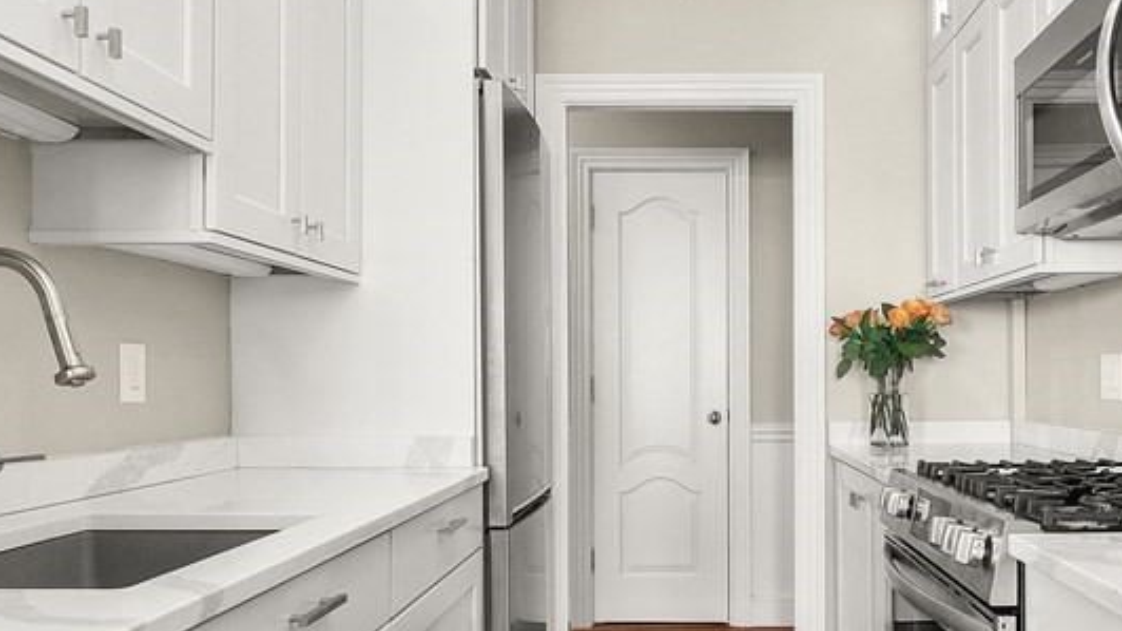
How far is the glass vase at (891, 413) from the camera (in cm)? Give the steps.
Endpoints: (893, 368), (893, 448)
Physical size ≈ 24.6 cm
Apparent size = 448 − 368 = 80 px
Focal length ≈ 1020 px
Depth = focal length × physical size / apparent size = 1020 × 24.6 / 80 = 313.6 cm
